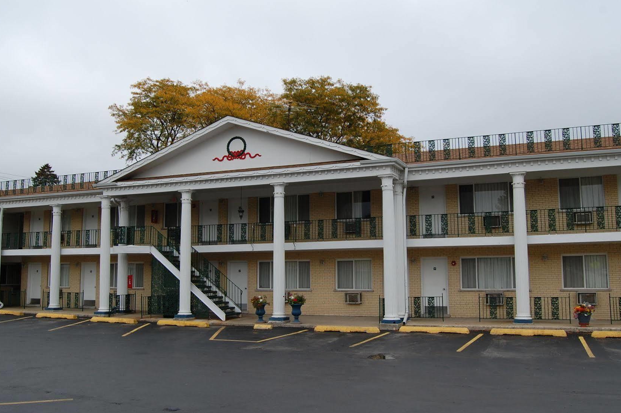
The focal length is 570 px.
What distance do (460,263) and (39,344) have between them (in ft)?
48.7

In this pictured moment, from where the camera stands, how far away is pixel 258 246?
23482mm

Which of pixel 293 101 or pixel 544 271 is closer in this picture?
pixel 544 271

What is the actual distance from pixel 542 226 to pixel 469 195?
2.93 m

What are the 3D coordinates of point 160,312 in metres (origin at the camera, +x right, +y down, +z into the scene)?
(-6.35, 4.48, 24.34)

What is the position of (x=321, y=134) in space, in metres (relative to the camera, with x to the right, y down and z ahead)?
(0.72, -4.89, 38.64)

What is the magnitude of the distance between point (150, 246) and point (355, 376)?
49.1 feet

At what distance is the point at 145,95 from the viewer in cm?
3835

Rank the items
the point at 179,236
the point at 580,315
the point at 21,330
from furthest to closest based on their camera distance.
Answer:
the point at 179,236 > the point at 21,330 > the point at 580,315

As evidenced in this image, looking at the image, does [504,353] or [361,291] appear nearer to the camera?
[504,353]

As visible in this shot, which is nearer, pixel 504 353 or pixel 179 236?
pixel 504 353

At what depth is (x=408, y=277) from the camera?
2236 centimetres

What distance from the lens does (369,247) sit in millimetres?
21294

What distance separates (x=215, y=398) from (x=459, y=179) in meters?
14.5

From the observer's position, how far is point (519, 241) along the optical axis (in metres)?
19.2

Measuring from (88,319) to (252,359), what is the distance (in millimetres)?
13746

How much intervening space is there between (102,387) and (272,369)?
3.56 metres

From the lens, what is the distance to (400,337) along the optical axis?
17.4 metres

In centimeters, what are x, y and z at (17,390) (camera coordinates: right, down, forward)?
(-551, 346, 1087)

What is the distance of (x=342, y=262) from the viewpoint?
2384 centimetres

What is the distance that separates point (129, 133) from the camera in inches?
1550

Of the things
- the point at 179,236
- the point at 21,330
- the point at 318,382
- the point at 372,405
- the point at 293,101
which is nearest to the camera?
the point at 372,405

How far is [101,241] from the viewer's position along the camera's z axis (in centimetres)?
2556
